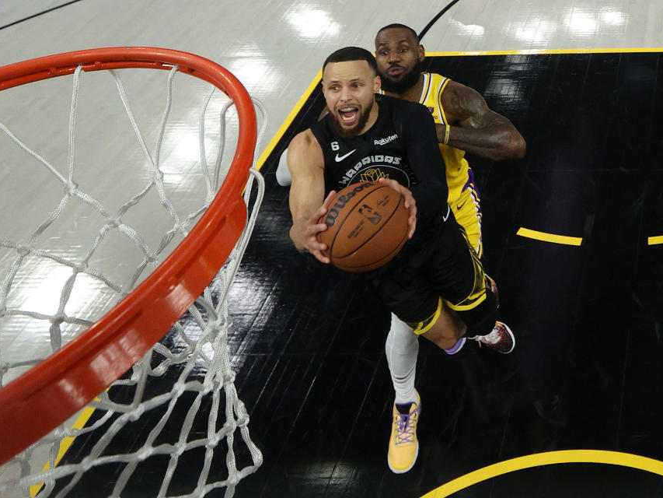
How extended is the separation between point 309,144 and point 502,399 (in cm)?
140

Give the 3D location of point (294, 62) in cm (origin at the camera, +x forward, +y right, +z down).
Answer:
(619, -30, -155)

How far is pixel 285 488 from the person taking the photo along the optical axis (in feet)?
9.90

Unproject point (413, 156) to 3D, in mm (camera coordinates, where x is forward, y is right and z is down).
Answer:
(2678, 296, -334)

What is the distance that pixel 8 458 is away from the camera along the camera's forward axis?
149cm

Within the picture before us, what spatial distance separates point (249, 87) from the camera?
5885 millimetres

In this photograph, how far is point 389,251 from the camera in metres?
2.46

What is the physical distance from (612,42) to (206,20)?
3.70 meters

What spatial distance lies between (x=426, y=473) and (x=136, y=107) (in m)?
3.99

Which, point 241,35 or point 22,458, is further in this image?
point 241,35

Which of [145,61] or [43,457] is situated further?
[43,457]

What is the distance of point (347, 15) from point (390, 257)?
4795 millimetres

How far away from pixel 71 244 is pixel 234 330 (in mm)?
1435

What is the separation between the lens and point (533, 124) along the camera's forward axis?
480 cm

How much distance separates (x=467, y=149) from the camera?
9.75 ft

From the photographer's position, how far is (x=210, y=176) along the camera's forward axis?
4.55m

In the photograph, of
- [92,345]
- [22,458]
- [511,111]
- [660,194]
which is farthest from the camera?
[511,111]

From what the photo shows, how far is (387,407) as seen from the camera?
3263 millimetres

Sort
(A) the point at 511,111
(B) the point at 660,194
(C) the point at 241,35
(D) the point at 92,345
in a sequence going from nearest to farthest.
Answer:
(D) the point at 92,345 < (B) the point at 660,194 < (A) the point at 511,111 < (C) the point at 241,35

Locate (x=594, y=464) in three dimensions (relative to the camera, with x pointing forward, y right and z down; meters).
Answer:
(2.87, 1.02, 0.84)

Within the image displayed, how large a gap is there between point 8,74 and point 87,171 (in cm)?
264

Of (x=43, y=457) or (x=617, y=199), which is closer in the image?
(x=43, y=457)

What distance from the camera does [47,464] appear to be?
3.21 metres
